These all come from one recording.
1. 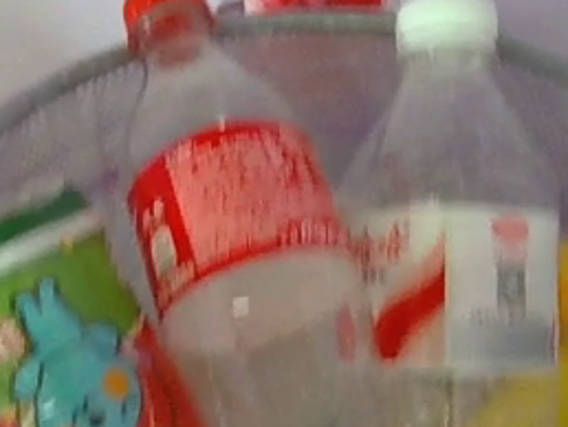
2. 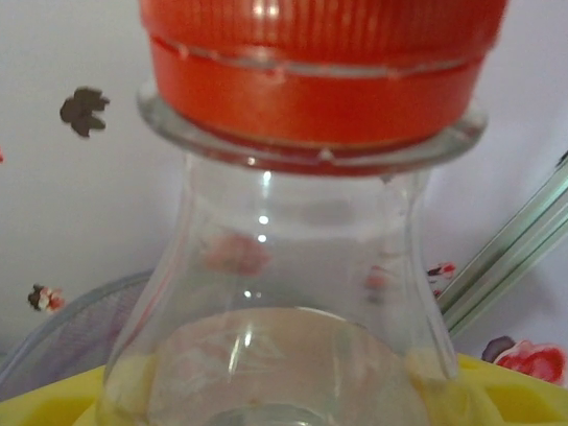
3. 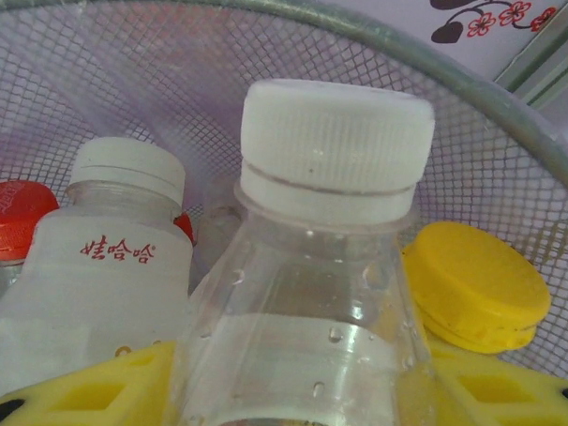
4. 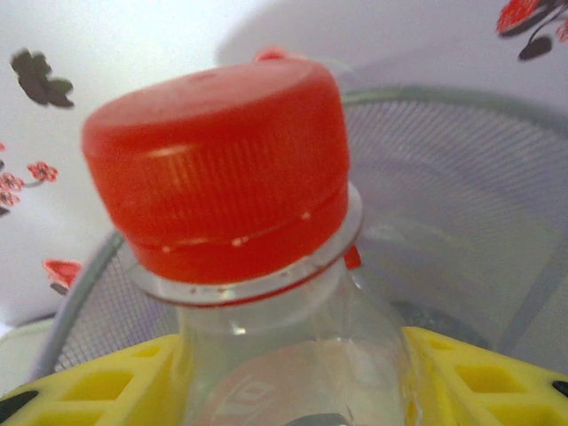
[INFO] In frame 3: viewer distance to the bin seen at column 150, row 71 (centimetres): 13
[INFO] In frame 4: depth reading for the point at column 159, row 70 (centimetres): 23
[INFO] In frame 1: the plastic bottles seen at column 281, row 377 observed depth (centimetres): 24
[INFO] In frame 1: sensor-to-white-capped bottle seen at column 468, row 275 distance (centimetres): 25
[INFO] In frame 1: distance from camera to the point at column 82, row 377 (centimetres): 22
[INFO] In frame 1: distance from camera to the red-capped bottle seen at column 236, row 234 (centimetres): 24
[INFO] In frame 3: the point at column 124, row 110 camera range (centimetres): 14
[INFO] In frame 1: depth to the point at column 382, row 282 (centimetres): 26
